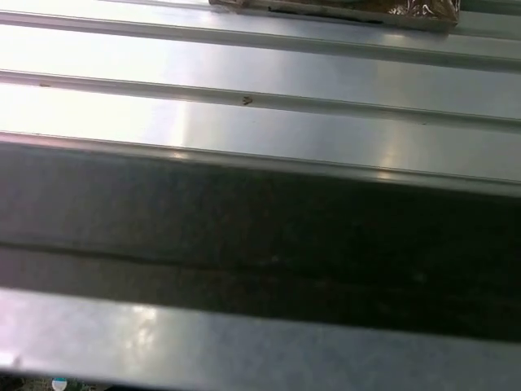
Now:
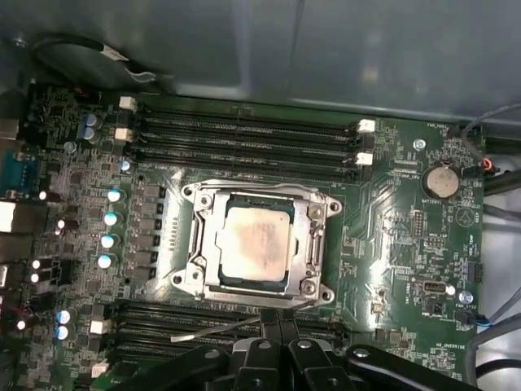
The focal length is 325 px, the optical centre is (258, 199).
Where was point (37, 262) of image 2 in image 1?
out of view
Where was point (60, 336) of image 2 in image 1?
out of view
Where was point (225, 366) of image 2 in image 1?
on the gripper
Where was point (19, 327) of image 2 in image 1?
out of view
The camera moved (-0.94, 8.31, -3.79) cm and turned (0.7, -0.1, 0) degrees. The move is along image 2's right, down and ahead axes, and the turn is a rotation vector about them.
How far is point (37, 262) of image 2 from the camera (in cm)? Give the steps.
Same point in image 1: out of view, so can't triangulate
Depth by eye ~ 19.3 cm
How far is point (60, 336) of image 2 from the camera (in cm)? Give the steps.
Same point in image 1: out of view, so can't triangulate
Depth by eye ~ 19.3 cm
